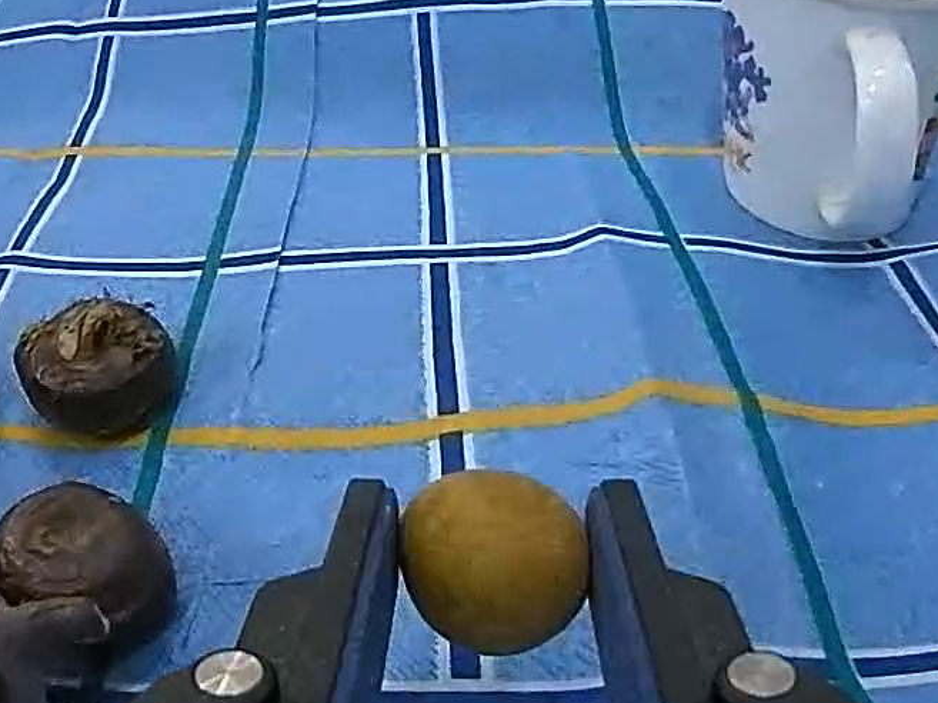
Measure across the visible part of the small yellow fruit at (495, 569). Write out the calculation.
Real size ≈ 2.5 cm
Endpoints: (495, 470), (495, 655)
Size in pixels = 655 - 470 = 185 px
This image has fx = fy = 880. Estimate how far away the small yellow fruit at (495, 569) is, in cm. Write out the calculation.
Depth = focal length * real size / size in pixels = 880 * 2.5 / 185 = 11.9 cm
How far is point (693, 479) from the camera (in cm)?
19.0
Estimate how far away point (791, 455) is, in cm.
20.3
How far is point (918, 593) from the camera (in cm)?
16.9
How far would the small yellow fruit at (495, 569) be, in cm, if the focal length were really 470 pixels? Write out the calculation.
Depth = focal length * real size / size in pixels = 470 * 2.5 / 185 = 6.4 cm
